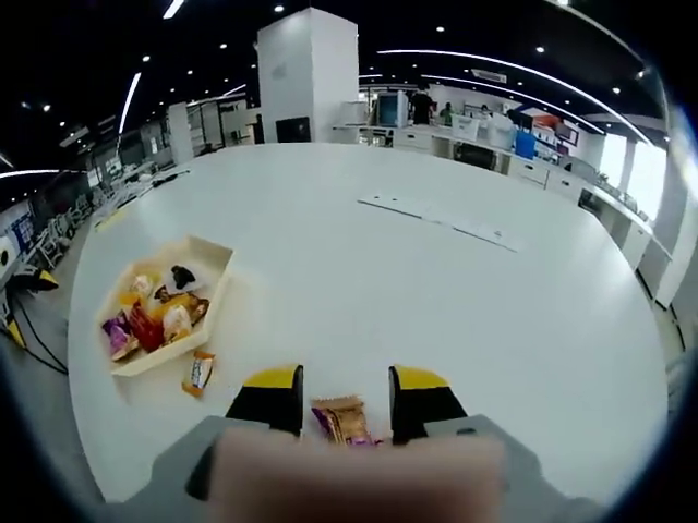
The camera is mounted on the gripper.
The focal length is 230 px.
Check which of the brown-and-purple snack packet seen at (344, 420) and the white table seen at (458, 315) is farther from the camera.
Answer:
white table
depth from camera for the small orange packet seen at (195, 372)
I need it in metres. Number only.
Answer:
0.14
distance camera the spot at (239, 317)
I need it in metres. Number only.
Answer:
0.21
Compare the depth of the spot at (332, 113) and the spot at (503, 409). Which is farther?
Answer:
spot at (332, 113)
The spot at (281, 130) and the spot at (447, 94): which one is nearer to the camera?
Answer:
spot at (281, 130)
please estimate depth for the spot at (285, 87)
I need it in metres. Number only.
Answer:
2.24
